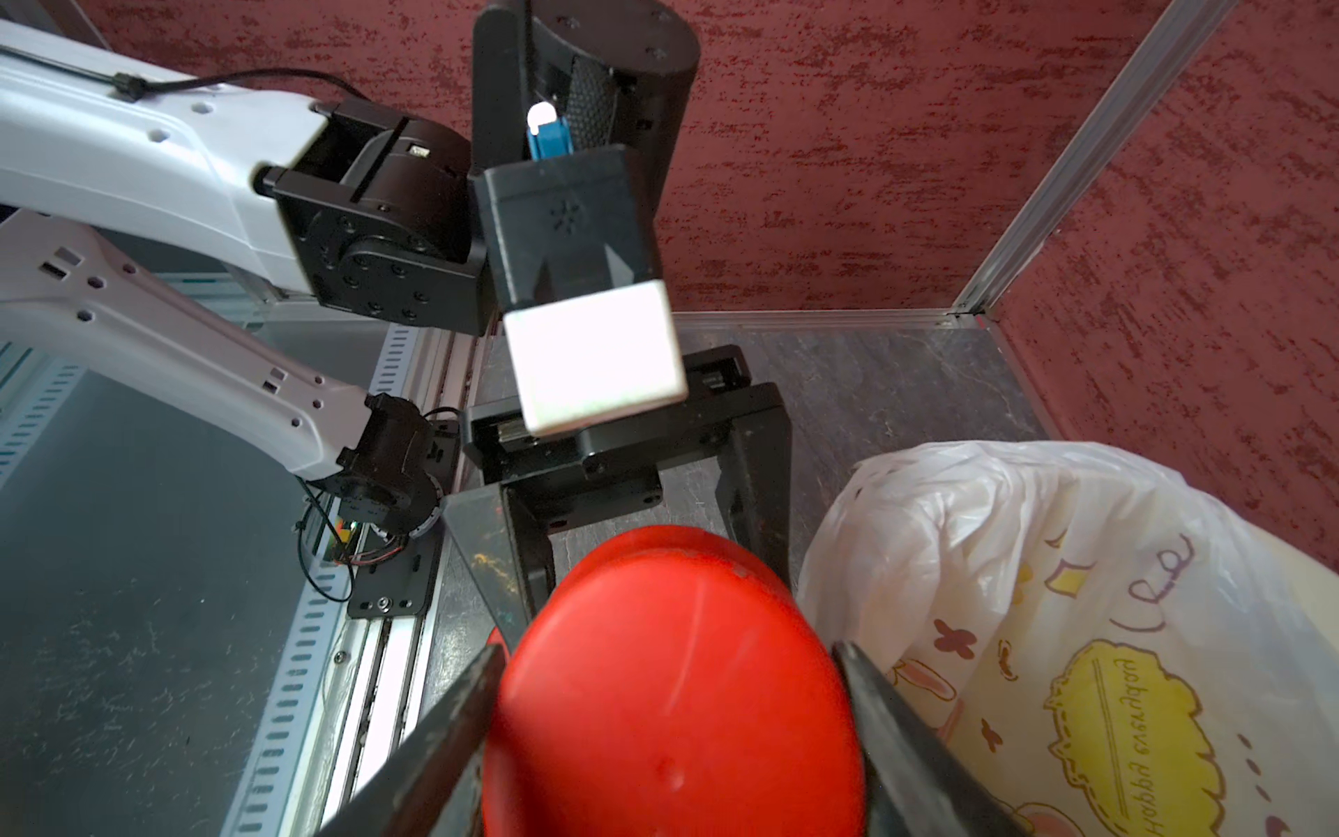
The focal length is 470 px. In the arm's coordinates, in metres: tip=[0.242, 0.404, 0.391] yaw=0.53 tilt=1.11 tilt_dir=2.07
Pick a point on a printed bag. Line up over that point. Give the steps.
Printed bag: pixel (1015, 581)
Going straight down, the gripper lands at: (664, 677)
Offset right in the image ≈ 0.169 m
Offset up in the image ≈ 0.056 m
Image right, in the arm's axes = (cos(yaw), sin(yaw)) = (cos(0.53), sin(0.53)) = (0.863, 0.506)
Image up, in the arm's axes = (-sin(yaw), cos(yaw)) = (-0.506, 0.863)
Move = offset right × image right + offset up × image up = 0.169 × (0.863, 0.506) + 0.056 × (-0.506, 0.863) = (0.118, 0.134) m
Target = tip + move = (0.242, 0.404) + (0.118, 0.134) = (0.360, 0.538) m
Distance to move = √(0.118² + 0.134²) = 0.179 m
Lined up to begin with (within 0.02 m)? 0.179 ≥ 0.02, so no
